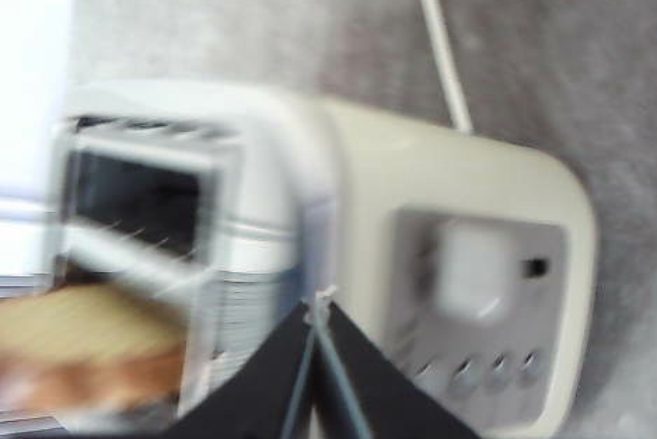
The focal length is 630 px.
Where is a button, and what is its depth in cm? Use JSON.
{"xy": [468, 377], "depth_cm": 23.0}
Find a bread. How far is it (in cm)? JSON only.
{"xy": [94, 345], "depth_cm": 23.2}
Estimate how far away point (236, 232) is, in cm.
21.1
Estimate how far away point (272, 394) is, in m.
0.09
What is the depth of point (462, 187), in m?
0.22
